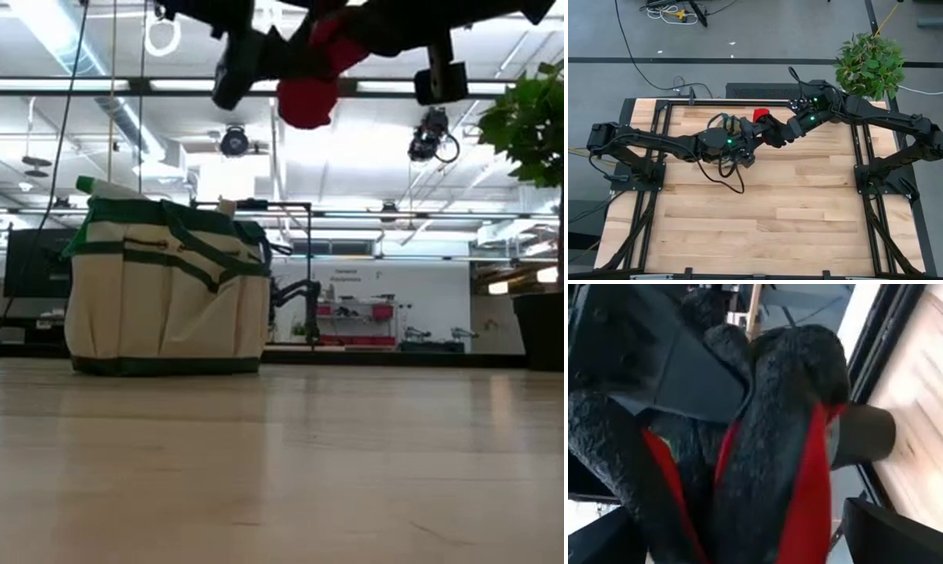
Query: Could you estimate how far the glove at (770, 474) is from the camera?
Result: 8.8 cm
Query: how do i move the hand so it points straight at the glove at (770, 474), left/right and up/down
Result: 0.3 cm to the right / 2.1 cm up
